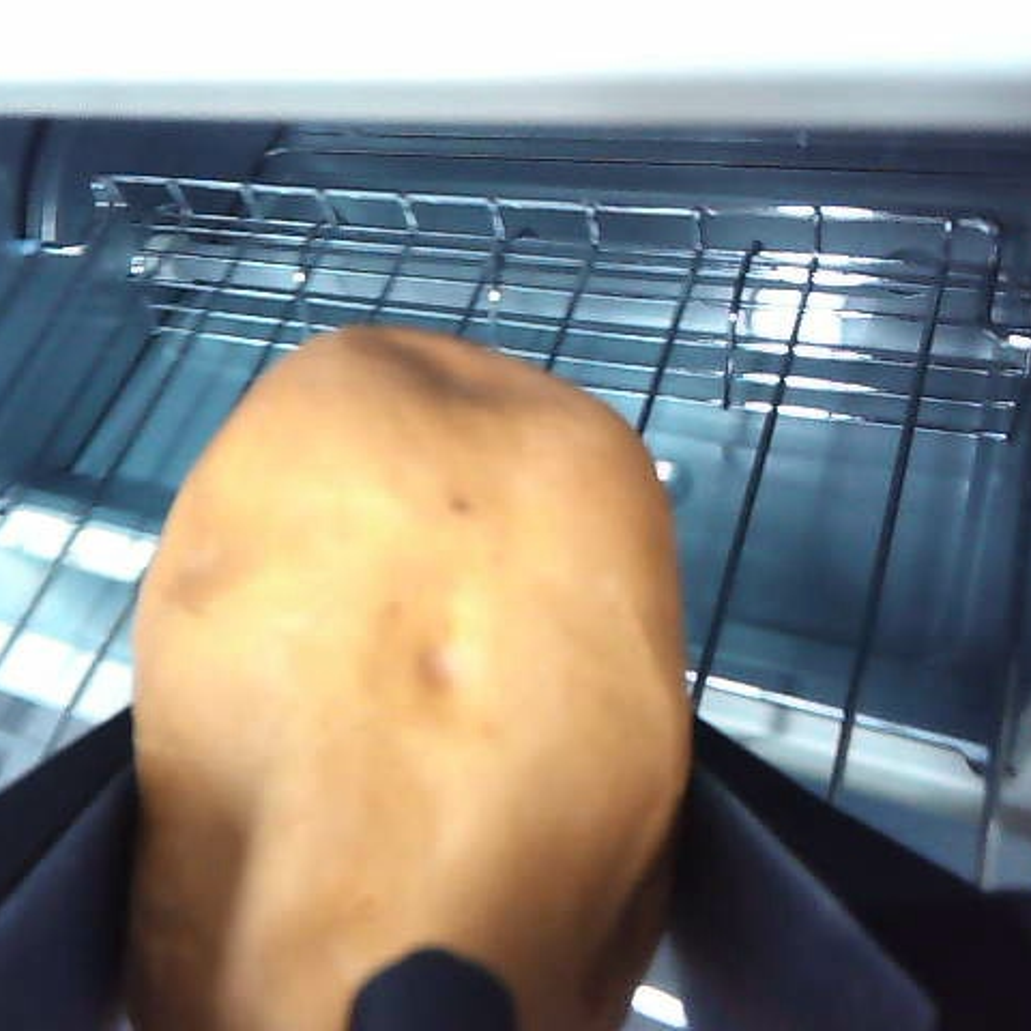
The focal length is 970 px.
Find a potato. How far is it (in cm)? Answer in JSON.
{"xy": [413, 712], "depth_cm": 8.1}
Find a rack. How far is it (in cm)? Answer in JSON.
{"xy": [574, 282], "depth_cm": 27.7}
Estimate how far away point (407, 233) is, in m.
0.297
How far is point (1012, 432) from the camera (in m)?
0.199
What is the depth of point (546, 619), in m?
0.085
